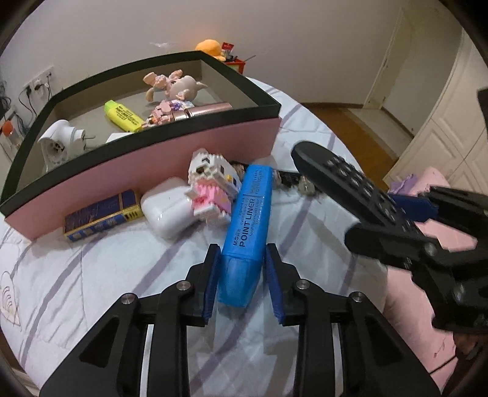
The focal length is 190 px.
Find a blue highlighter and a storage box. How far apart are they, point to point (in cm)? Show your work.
Blue highlighter: pixel (243, 253), depth ≈ 10.5 cm
Storage box: pixel (126, 157), depth ≈ 11.0 cm
Difference across the image ≈ 10.0 cm
Depth difference = 11.0 − 10.5 = 0.5 cm
Straight-line distance = √(difference across the image² + depth difference²) = √(10.0² + 0.5²) = 10.0 cm
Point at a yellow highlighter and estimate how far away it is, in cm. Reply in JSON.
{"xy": [126, 119], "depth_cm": 17.6}
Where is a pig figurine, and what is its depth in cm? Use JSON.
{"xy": [183, 89], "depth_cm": 18.4}
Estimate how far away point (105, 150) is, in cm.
9.8
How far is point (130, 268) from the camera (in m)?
0.111
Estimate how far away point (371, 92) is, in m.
1.966
